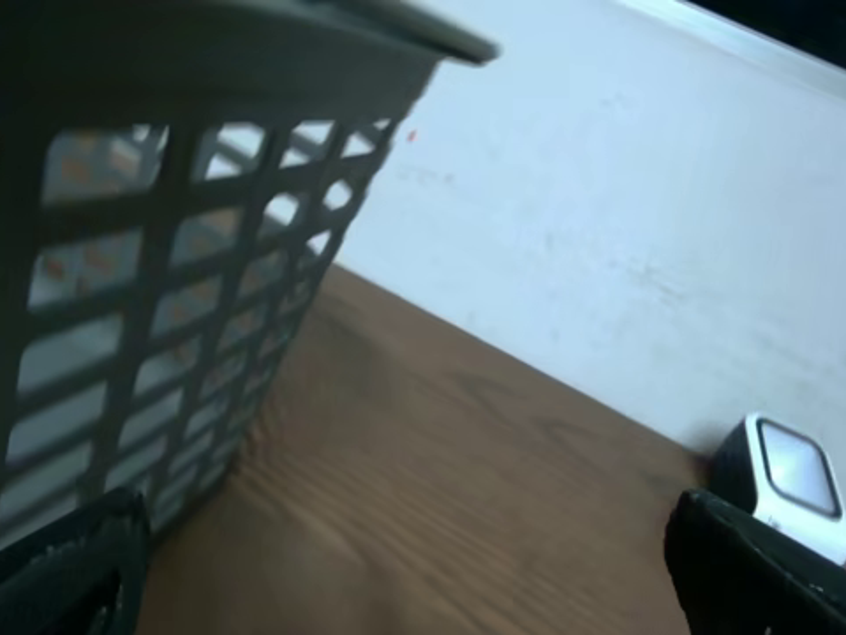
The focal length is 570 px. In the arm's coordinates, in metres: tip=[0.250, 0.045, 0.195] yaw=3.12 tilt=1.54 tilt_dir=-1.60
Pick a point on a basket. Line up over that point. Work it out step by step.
Basket: at (2, 240)
Spot straight below the gripper: below the image
Error right in the image ~ -0.079 m
Error up in the image ~ 0.022 m
Image right, in the arm's axes = (cos(yaw), sin(yaw)) = (cos(3.12), sin(3.12)) = (-1.000, 0.022)
Image up, in the arm's axes = (-sin(yaw), cos(yaw)) = (-0.022, -1.000)
Move = error right * image right + error up * image up = -0.079 * (-1.000, 0.022) + 0.022 * (-0.022, -1.000) = (0.079, -0.024) m
Goal = tip + move = (0.250, 0.045) + (0.079, -0.024) = (0.329, 0.021) m
Length of the move = sqrt(0.079**2 + (-0.024)**2) = 0.083 m
Lined up before the move (within 0.02 m)? 0.083 >= 0.02, so no
